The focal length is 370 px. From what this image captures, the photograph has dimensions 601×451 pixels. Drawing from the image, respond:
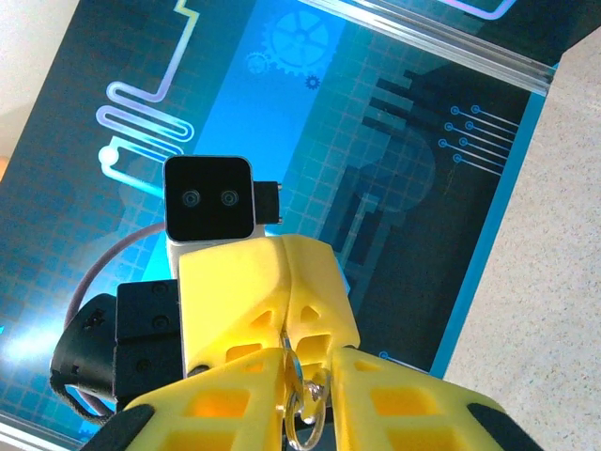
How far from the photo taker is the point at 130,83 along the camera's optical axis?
754 millimetres

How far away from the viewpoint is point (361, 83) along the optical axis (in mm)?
763

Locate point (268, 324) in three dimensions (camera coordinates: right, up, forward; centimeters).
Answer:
(-0.8, -2.4, 9.2)

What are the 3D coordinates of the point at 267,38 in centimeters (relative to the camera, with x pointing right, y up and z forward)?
(-7.3, 40.1, 76.6)

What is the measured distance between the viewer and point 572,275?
0.45m

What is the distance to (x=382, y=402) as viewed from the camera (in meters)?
0.07

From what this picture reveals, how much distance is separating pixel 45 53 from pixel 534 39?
972 millimetres

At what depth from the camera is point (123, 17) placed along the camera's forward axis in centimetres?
76.0

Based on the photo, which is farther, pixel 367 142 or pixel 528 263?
pixel 367 142

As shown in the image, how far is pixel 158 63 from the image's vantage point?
0.76m

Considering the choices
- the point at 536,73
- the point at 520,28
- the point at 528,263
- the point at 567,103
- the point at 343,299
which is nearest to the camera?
the point at 343,299

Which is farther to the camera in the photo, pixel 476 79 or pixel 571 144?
pixel 476 79

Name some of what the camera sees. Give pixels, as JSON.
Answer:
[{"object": "thin silvery key", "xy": [292, 375]}]

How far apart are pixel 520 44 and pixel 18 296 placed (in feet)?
3.64

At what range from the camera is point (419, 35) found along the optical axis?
745 mm

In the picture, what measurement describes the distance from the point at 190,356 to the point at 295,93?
0.74 metres

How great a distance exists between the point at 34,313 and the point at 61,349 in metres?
0.67

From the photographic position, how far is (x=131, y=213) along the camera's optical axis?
0.74 meters
